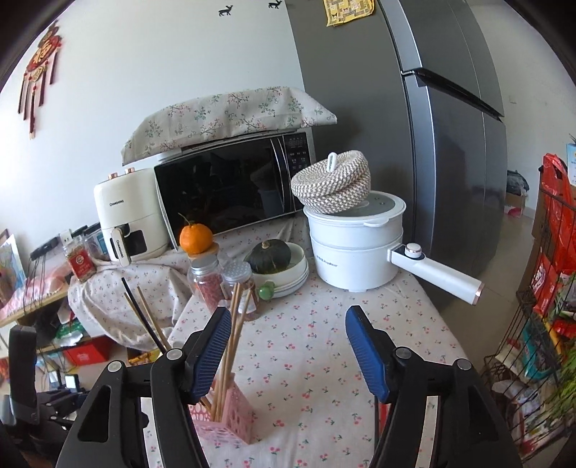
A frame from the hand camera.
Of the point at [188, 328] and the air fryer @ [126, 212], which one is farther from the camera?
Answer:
Of the air fryer @ [126, 212] and the point at [188, 328], the one with the larger depth is the air fryer @ [126, 212].
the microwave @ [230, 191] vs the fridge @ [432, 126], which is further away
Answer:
Of the pair the microwave @ [230, 191] and the fridge @ [432, 126], the one farther out is the microwave.
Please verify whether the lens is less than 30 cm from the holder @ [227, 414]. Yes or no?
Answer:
Yes
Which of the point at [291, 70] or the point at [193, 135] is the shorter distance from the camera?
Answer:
Out of the point at [291, 70] and the point at [193, 135], closest to the camera is the point at [193, 135].
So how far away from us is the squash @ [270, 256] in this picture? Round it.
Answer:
The camera sees the squash @ [270, 256] at a depth of 50 cm.
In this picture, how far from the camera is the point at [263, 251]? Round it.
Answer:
The point at [263, 251] has a depth from the camera of 51 cm.
